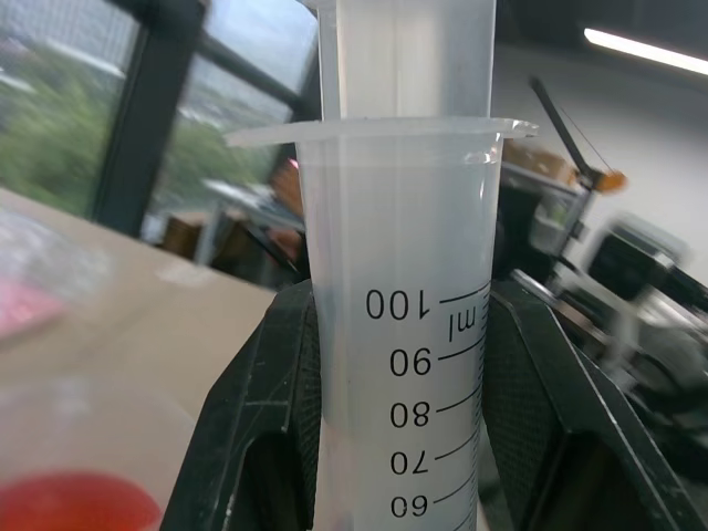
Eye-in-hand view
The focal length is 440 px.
Q: From the camera, how far is the point at (474, 148) (cm)? No need to be exact. Digits only.
A: 7
Q: How far away from the viewer does the point at (269, 350) sit (cm)? No need to be exact. Digits only.
A: 7
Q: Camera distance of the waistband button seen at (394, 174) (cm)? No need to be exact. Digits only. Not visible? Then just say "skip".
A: skip
